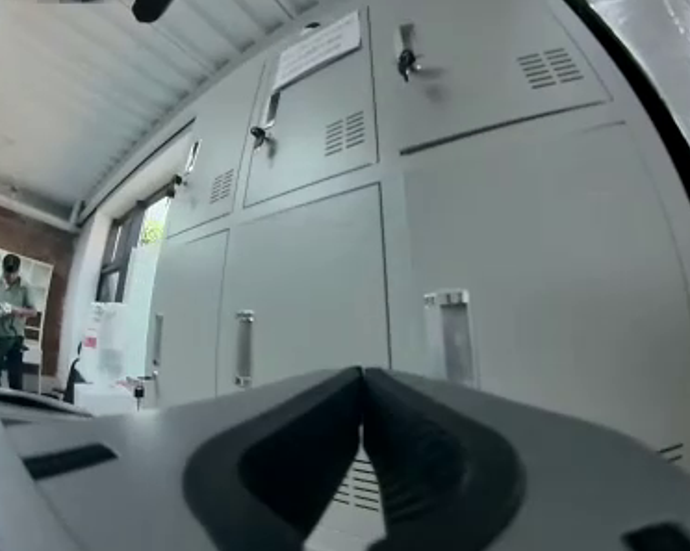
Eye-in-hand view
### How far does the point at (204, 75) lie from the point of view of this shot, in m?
I'd estimate 1.585 m.

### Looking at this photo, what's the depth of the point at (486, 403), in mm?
Its depth is about 79 mm.

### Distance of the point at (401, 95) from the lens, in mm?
Its depth is about 331 mm.

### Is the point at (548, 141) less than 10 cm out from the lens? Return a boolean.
False

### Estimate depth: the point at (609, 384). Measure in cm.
17.6 cm or so.

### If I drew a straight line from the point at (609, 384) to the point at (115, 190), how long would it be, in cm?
Approximately 381.8 cm.

